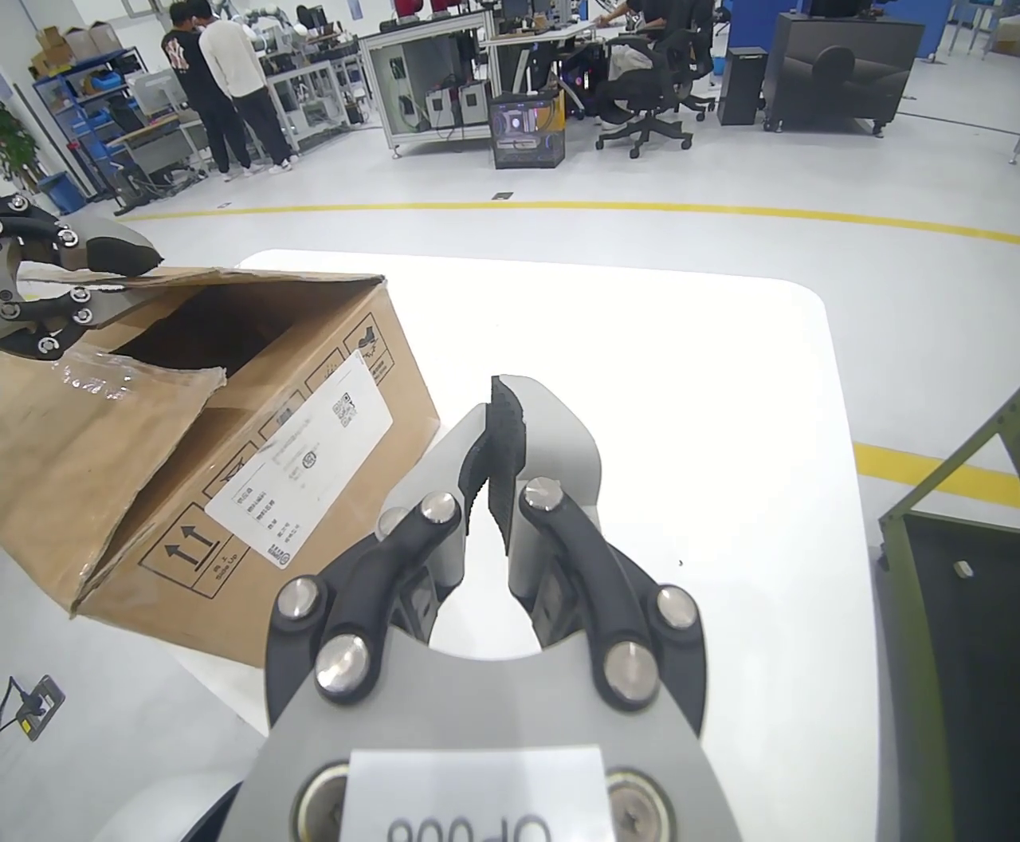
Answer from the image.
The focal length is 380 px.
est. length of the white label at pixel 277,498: 12.4 centimeters.
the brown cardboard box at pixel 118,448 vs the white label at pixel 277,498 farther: The white label.
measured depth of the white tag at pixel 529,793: 4.4 centimeters.
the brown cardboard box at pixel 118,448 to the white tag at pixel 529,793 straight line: 21.6 centimeters.
